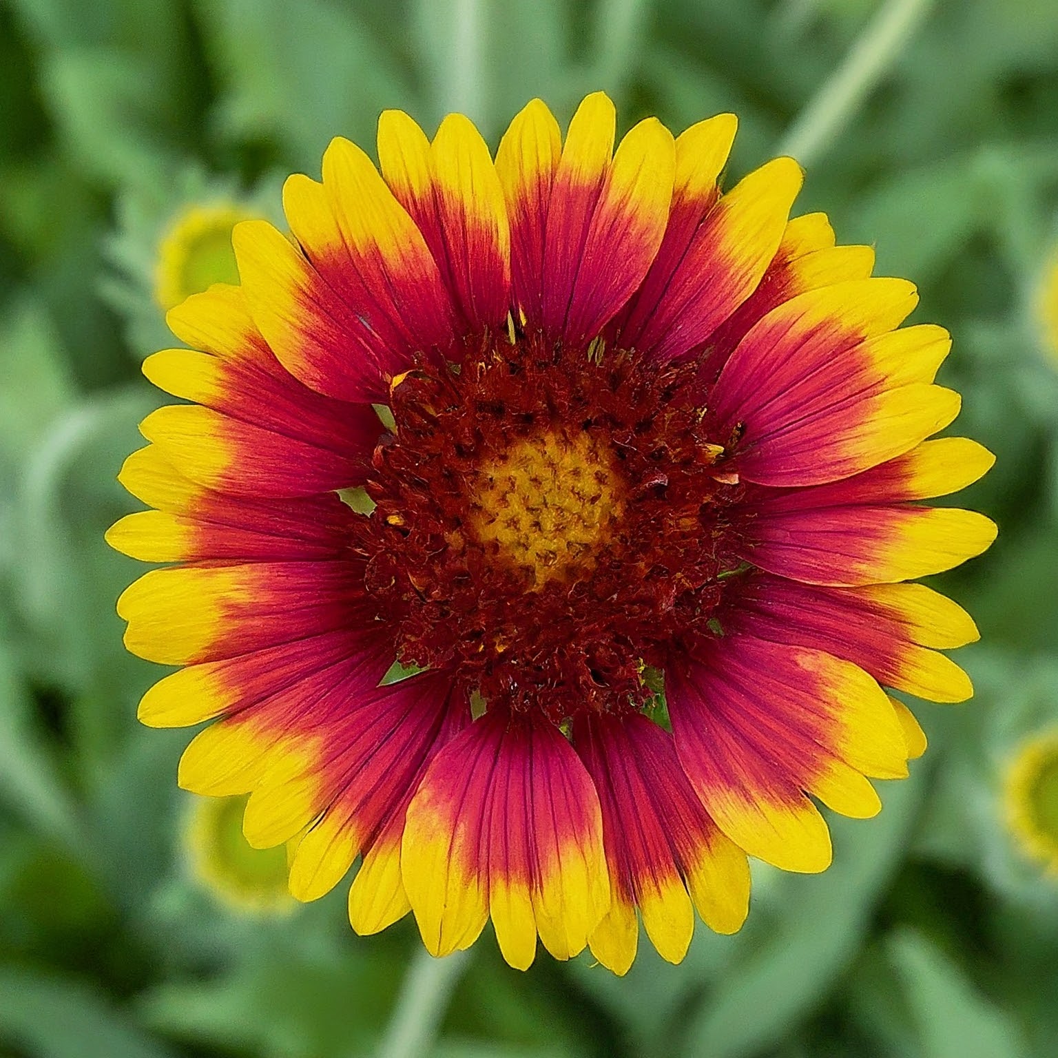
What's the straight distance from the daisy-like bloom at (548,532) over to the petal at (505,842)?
2.7 cm
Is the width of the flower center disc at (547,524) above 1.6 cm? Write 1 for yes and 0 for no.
1
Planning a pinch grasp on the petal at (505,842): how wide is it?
1.5 cm
